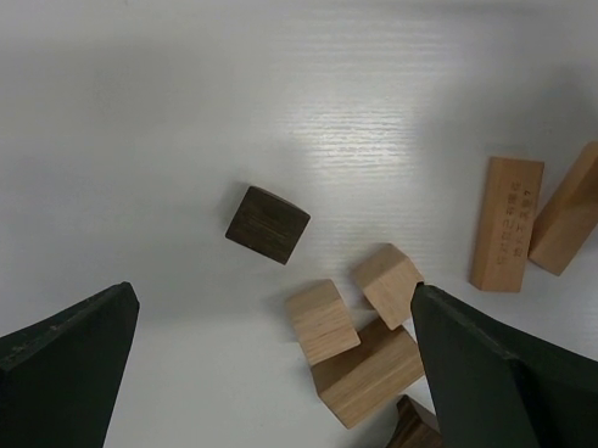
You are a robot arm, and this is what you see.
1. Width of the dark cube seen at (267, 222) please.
approximately 3.5 cm
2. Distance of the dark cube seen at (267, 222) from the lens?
approximately 24.4 cm
